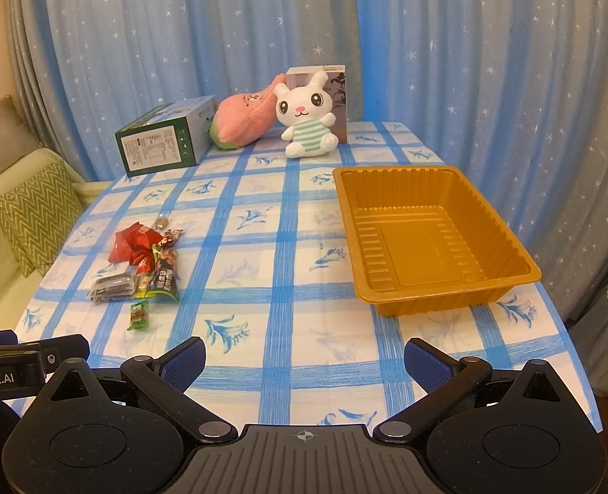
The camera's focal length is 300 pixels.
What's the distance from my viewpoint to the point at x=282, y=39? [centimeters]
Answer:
80
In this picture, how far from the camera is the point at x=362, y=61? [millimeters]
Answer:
778
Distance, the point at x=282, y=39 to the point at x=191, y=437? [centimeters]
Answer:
102
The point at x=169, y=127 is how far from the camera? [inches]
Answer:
25
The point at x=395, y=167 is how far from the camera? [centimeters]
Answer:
47
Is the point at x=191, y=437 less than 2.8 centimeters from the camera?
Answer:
No.
